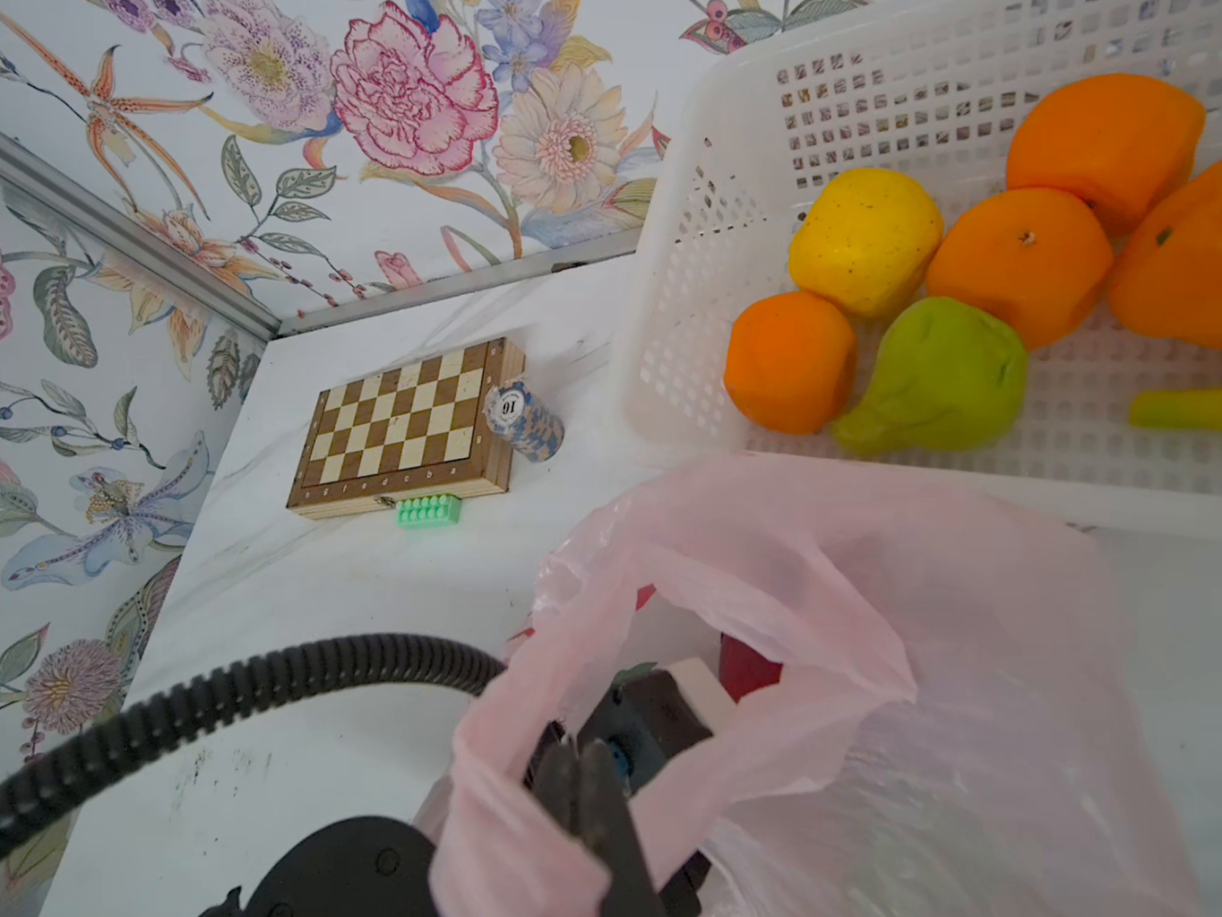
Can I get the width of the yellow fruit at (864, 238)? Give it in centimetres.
Around 6.7 cm across.
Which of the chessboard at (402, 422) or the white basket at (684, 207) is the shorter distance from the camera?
I'd say the white basket.
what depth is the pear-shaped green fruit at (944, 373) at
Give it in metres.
It's roughly 0.269 m from the lens.
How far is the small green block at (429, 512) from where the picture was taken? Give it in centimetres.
48.7 cm, roughly.
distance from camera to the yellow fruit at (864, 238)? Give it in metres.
Close to 0.313 m.
